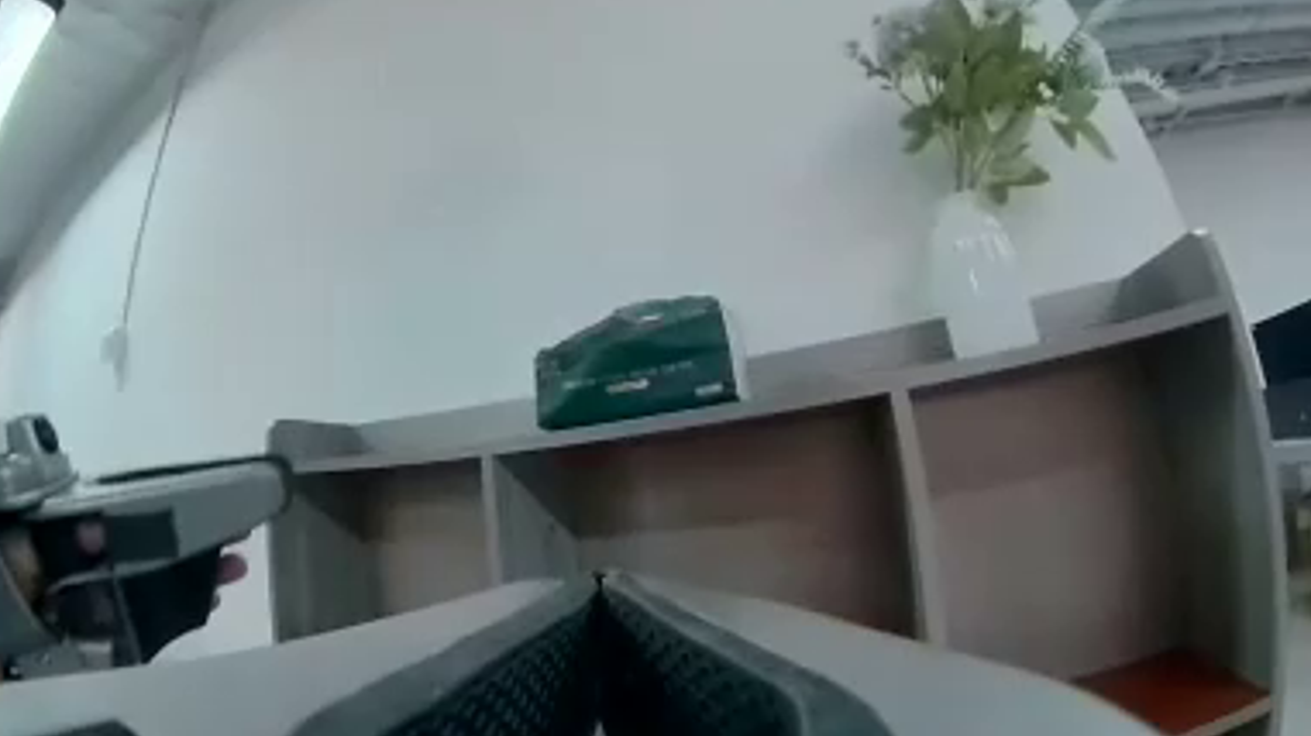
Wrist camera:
End to end, the pack at (x=641, y=362) spans about 159 millimeters.
The breadth of the pack at (x=641, y=362) is about 88 millimeters.
The camera sees the pack at (x=641, y=362) at a depth of 394 millimeters.
As the crow flies, the shelf at (x=1016, y=362) to the pack at (x=641, y=362) is 264 millimeters.
